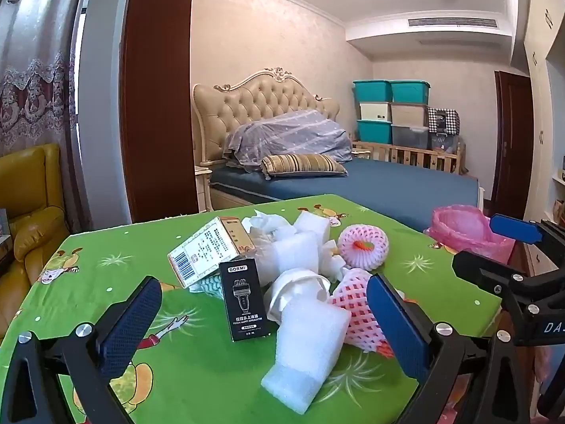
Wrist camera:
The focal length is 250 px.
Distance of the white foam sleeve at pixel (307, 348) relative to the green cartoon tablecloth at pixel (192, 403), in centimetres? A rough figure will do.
12 cm
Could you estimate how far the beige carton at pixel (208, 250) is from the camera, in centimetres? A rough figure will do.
28 cm
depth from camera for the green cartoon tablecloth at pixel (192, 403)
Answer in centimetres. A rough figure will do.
16 cm
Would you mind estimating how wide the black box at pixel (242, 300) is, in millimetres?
39 mm
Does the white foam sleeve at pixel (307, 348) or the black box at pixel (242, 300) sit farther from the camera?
the black box
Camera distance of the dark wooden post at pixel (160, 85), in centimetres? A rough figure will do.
76 cm
